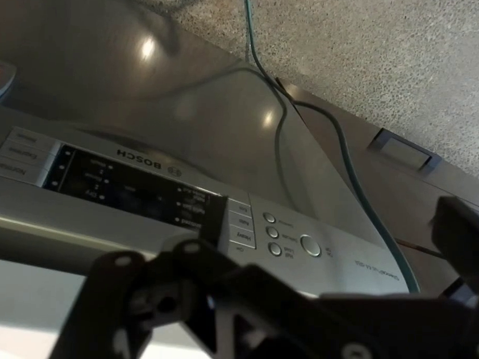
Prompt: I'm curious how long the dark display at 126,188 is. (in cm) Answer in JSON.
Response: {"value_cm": 10.7}

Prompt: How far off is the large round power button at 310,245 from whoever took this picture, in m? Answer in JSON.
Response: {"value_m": 0.332}

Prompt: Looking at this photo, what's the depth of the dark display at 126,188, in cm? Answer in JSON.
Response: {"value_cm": 26.4}

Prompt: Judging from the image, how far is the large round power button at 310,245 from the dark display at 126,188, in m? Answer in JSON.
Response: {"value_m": 0.161}

